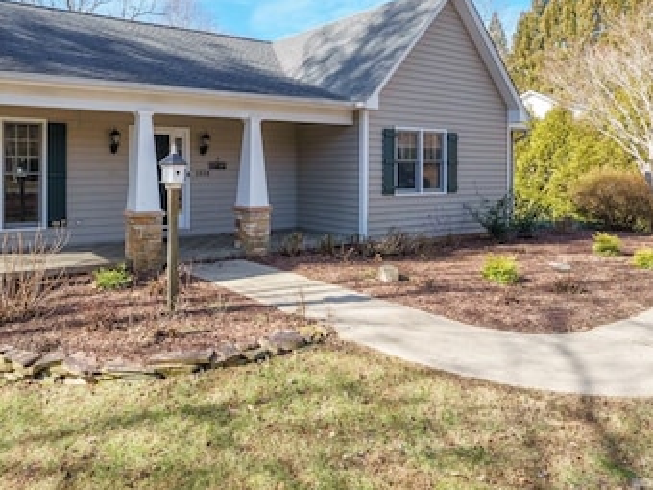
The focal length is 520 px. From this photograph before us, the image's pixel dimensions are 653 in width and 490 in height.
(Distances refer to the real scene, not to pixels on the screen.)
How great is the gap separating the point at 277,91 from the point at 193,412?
6.37 m

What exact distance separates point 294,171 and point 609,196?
7832 mm

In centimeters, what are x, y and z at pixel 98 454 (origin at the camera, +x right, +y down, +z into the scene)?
(-140, 127, 315)

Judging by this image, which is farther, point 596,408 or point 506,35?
point 506,35

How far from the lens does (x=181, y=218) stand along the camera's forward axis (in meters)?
9.68

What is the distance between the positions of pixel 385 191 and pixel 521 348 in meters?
5.48

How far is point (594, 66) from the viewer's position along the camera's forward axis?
12915 mm

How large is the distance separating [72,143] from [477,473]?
25.2 ft

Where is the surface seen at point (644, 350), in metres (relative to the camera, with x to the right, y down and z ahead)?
(2.61, 0.84, 5.30)

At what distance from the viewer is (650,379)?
15.3 feet

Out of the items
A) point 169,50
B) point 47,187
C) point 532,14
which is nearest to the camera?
point 47,187

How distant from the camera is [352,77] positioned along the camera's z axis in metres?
10.2

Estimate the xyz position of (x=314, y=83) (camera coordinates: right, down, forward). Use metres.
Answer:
(-0.30, -3.38, 10.78)

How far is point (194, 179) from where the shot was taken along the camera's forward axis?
384 inches

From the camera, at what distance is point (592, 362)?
16.2ft

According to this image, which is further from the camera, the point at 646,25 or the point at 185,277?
the point at 646,25

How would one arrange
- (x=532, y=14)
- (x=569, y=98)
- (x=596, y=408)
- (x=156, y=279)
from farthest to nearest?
(x=532, y=14)
(x=569, y=98)
(x=156, y=279)
(x=596, y=408)

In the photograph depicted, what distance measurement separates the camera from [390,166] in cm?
1032

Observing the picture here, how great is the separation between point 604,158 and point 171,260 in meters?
13.2

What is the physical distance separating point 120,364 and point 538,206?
12.3 m

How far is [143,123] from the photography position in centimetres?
698

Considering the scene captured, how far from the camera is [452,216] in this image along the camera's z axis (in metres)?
11.8

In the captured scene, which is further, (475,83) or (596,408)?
(475,83)
